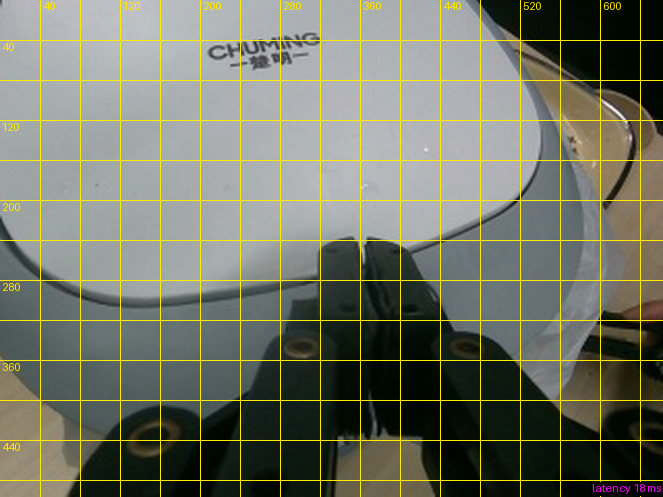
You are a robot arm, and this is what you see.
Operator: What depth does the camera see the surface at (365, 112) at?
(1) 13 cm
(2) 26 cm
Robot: (1)
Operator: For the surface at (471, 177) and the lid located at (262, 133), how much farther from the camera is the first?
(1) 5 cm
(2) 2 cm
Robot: (2)
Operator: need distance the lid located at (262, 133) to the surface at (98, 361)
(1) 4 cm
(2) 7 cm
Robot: (2)
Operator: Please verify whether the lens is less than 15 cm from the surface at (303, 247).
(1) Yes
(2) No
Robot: (1)
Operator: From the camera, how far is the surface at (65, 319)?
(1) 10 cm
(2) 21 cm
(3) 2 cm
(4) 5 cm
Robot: (1)
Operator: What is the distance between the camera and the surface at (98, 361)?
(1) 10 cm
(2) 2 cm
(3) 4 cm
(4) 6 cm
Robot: (1)
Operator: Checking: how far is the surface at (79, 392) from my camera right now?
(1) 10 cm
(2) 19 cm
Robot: (1)
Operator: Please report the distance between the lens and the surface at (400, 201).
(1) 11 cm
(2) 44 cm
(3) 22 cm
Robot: (1)
